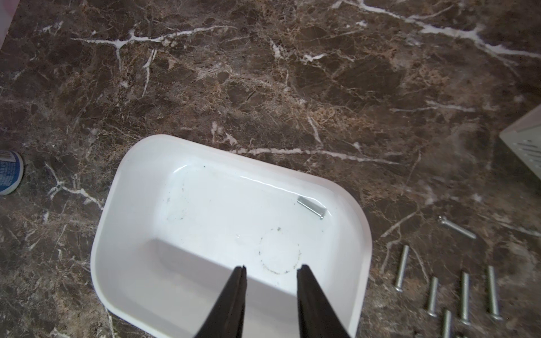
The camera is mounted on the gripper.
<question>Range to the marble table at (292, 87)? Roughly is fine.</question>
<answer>24 centimeters</answer>
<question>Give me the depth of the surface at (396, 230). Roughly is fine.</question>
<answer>20 centimeters</answer>
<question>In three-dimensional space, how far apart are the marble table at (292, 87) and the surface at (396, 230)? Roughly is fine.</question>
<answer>19 centimeters</answer>
